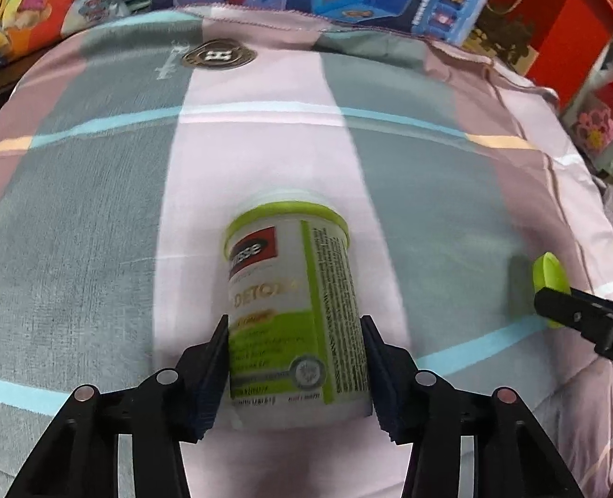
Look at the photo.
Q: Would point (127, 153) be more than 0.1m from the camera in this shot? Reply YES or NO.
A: YES
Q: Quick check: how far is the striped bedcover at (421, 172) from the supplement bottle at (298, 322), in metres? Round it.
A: 0.18m
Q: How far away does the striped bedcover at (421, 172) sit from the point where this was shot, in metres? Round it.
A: 0.22m
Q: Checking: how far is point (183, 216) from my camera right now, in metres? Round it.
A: 0.16m
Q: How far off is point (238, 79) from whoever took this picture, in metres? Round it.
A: 0.23m
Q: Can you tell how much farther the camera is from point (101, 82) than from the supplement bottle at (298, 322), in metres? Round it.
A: 0.12m
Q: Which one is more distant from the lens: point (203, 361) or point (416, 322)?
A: point (416, 322)
